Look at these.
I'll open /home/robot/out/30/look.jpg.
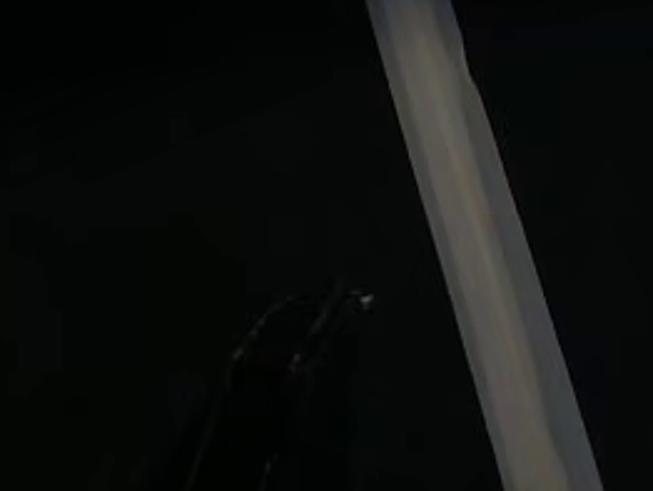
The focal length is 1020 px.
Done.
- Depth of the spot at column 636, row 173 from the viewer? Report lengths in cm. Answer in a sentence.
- The range from the camera to the spot at column 636, row 173 is 68.2 centimeters.
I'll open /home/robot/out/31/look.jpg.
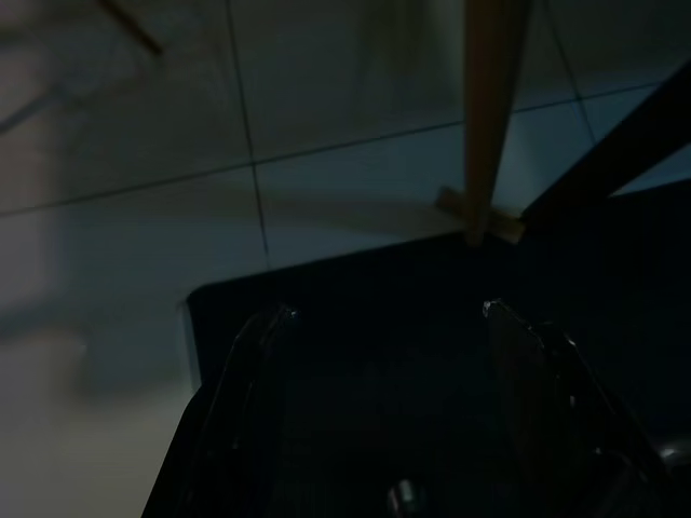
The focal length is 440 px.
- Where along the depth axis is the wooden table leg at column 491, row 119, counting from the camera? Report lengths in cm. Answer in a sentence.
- The distance between the camera and the wooden table leg at column 491, row 119 comes out to 41.4 centimeters.
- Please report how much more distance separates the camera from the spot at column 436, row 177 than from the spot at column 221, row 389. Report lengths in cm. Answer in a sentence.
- The camera's distance to the spot at column 436, row 177 is greater than its distance to the spot at column 221, row 389 by 67.6 centimeters.
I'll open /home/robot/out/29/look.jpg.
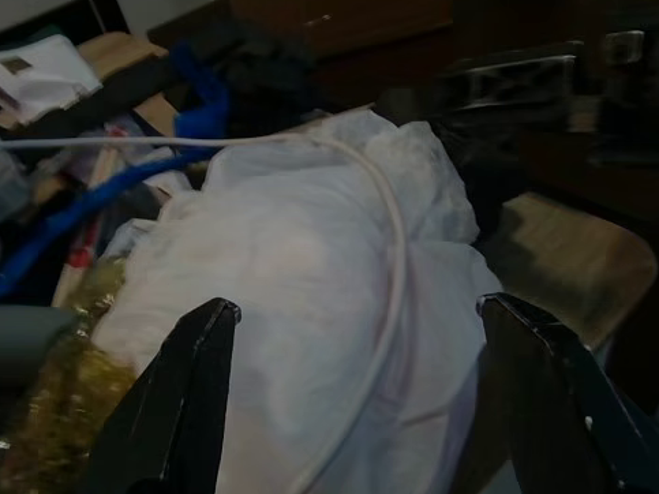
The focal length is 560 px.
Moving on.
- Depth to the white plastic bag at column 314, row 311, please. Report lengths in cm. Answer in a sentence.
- The estimated depth of the white plastic bag at column 314, row 311 from the camera is 14.4 centimeters.
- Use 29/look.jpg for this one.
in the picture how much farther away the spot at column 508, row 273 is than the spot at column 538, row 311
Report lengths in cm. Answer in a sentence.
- Depth-wise, the spot at column 508, row 273 exceeds the spot at column 538, row 311 by 17.4 centimeters.
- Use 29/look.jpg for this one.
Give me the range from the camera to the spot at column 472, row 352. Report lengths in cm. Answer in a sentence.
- Seen from the camera, the spot at column 472, row 352 lies at a depth of 16.5 centimeters.
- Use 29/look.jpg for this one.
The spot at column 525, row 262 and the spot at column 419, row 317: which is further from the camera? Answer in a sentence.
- Between the spot at column 419, row 317 and the spot at column 525, row 262, the one that lies farther from the camera is the spot at column 525, row 262.
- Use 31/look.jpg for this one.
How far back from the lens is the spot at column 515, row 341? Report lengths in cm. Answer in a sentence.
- From where the picture was taken, the spot at column 515, row 341 is about 9.9 centimeters away.
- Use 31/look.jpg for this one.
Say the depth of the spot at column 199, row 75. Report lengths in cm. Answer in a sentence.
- The depth at the spot at column 199, row 75 is 81.0 centimeters.
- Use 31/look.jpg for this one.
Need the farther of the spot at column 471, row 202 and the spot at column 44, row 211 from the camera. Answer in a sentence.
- Of the spot at column 471, row 202 and the spot at column 44, row 211, the one with the larger depth is the spot at column 44, row 211.
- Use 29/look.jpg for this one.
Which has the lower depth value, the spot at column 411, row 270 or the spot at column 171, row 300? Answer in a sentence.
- Comparing the spot at column 411, row 270 with the spot at column 171, row 300, the nearer to the camera is the spot at column 171, row 300.
